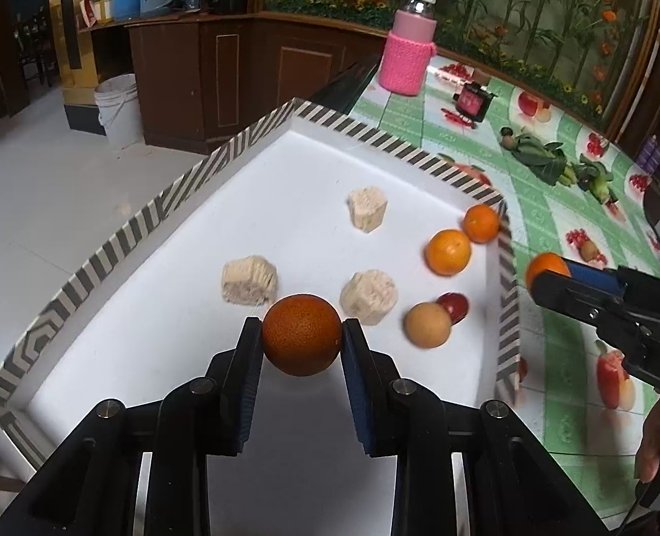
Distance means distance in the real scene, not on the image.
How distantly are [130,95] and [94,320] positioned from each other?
1.719m

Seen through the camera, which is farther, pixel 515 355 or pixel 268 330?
pixel 515 355

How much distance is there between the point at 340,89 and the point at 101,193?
1353 millimetres

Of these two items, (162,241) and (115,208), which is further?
(115,208)

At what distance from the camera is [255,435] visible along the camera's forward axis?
0.132 meters

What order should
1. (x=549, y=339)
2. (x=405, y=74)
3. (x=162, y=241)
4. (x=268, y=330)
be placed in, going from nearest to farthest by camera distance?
(x=268, y=330) < (x=162, y=241) < (x=549, y=339) < (x=405, y=74)

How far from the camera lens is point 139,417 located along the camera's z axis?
2.52 inches

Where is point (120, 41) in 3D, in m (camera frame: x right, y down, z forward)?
(-1.187, -1.315, 1.155)

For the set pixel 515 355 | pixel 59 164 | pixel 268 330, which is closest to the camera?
pixel 268 330

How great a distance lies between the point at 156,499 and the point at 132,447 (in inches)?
0.99

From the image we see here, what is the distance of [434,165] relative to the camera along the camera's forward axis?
0.876ft

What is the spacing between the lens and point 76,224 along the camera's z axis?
1047 mm

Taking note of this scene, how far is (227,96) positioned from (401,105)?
46.70 inches

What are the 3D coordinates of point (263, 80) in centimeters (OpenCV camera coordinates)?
(-29.6, -88.1, 126.5)

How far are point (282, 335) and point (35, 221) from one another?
5.499 feet

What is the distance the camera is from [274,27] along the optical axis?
3.427 feet

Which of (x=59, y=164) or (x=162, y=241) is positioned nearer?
(x=162, y=241)

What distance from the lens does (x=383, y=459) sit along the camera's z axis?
137mm

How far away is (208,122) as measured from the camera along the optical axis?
1.343 metres

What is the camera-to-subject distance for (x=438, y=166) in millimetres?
266

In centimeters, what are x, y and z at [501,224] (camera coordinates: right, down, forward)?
(15.1, -3.6, 24.3)

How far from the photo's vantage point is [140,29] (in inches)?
35.92

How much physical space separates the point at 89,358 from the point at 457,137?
0.479m
